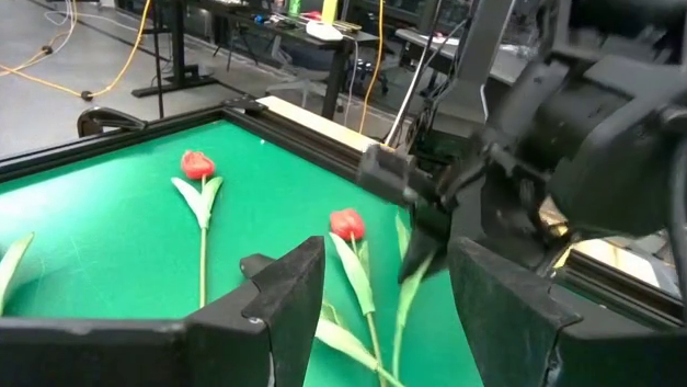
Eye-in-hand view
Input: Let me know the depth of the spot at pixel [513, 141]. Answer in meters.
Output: 0.221 m
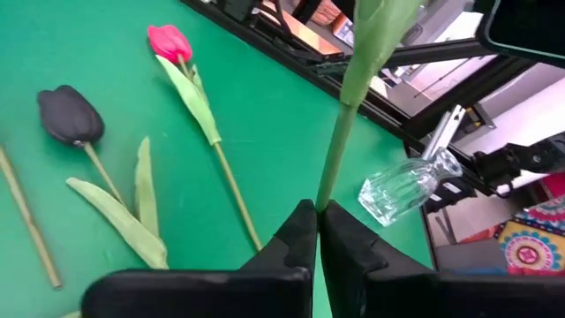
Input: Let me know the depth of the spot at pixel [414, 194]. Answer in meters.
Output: 0.341 m
